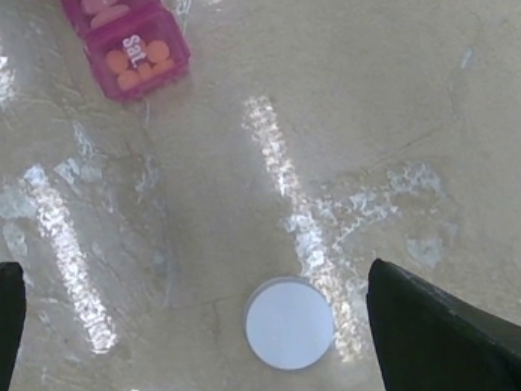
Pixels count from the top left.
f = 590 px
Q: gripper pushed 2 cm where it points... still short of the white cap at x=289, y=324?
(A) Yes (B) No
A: A
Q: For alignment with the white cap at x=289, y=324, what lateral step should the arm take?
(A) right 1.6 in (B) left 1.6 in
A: A
